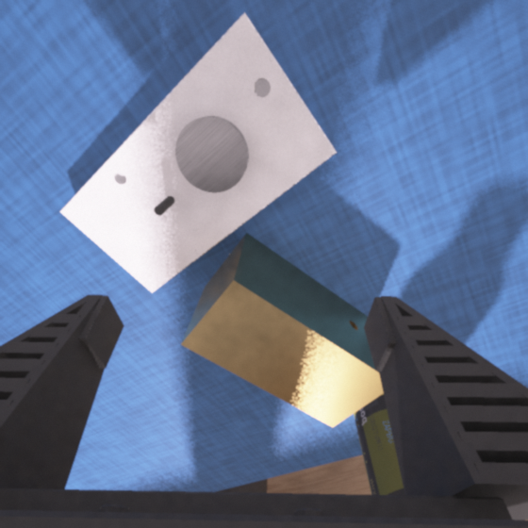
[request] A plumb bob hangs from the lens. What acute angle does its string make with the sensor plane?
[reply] 61 degrees.
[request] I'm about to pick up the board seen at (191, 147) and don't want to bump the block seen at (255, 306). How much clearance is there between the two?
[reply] 1 centimeter.
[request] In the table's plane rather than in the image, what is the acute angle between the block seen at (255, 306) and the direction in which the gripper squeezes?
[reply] 37 degrees.
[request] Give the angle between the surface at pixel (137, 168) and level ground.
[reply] 0 degrees.
